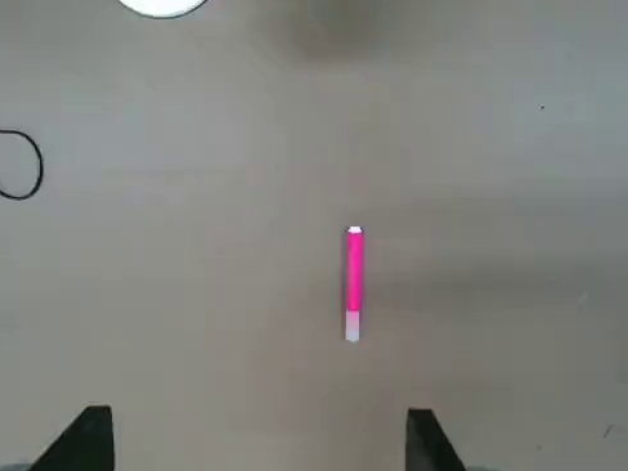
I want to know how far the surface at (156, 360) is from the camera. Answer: 58.3cm.
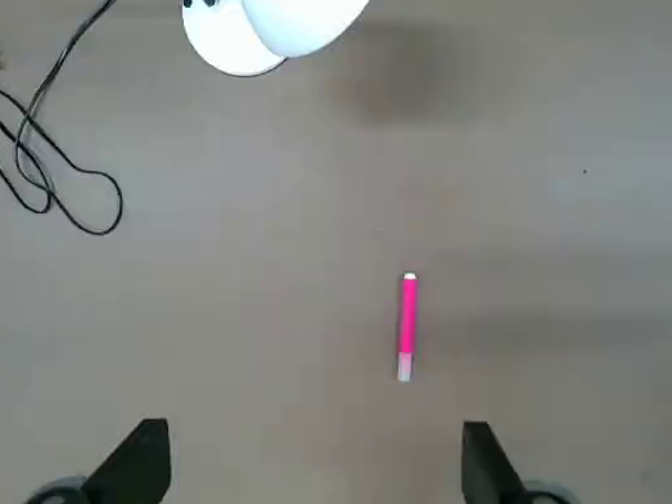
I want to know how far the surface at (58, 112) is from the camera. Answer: 60.6cm.
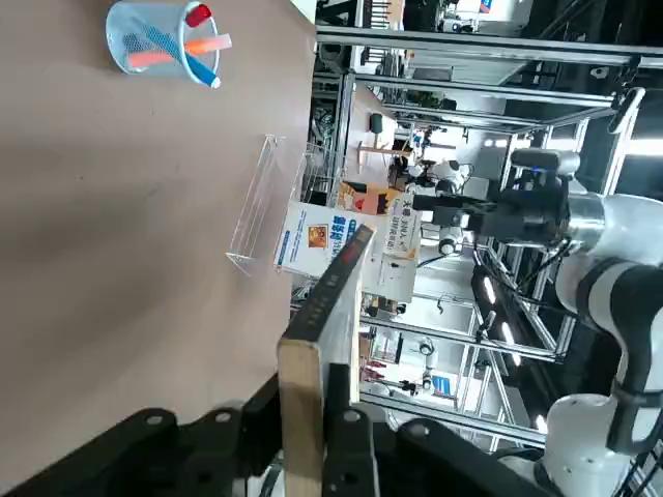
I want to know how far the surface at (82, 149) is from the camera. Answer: 45.7cm.
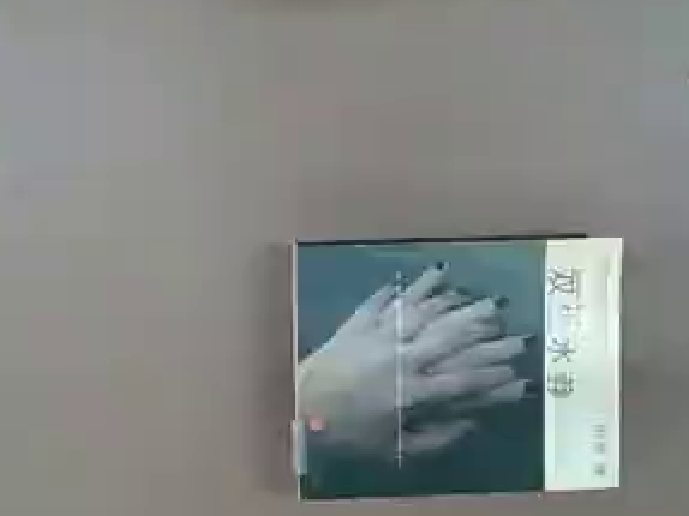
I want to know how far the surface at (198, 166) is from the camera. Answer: 60.1cm.
